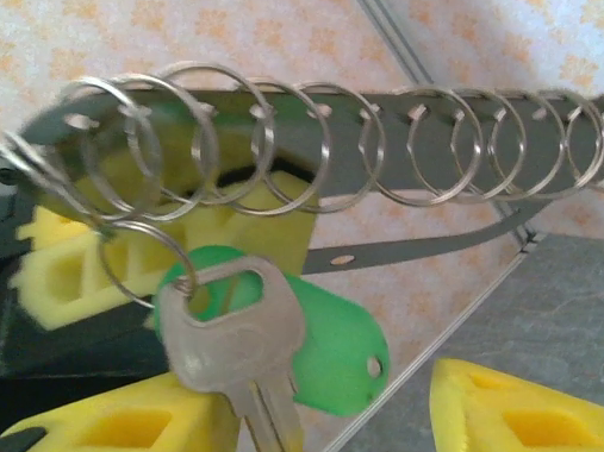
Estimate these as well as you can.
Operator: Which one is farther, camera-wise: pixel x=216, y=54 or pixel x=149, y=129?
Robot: Pixel x=216, y=54
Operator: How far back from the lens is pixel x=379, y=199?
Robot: Approximately 0.841 m
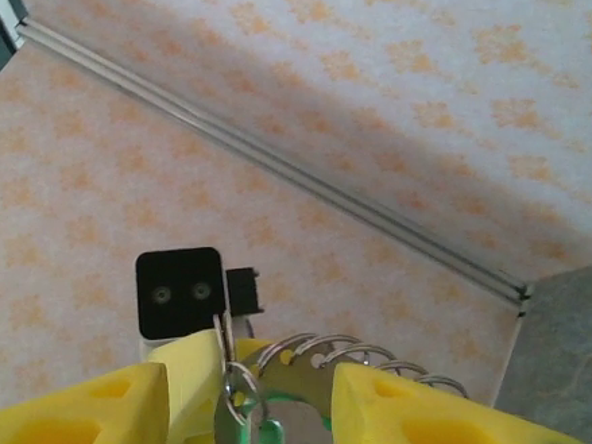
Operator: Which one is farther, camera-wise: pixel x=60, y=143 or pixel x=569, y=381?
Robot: Pixel x=60, y=143
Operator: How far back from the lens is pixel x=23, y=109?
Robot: Approximately 0.841 m
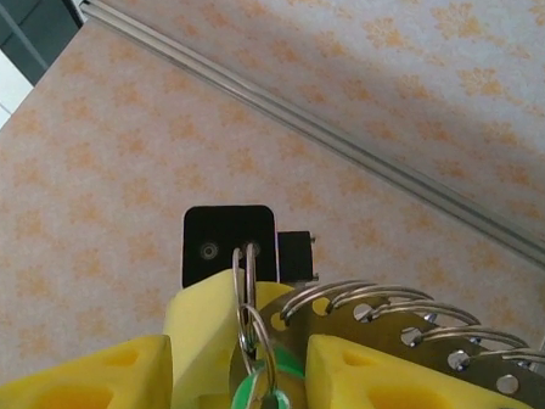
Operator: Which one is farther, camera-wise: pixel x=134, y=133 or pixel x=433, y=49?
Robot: Pixel x=134, y=133
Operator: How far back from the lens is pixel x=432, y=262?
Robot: Approximately 0.810 m
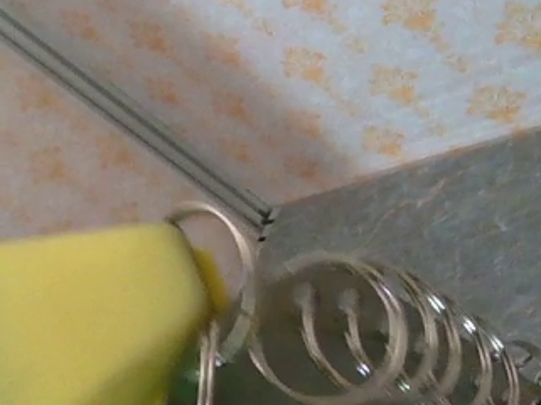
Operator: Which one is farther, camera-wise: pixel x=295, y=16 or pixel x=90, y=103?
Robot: Pixel x=90, y=103
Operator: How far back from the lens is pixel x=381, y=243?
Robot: Approximately 0.684 m
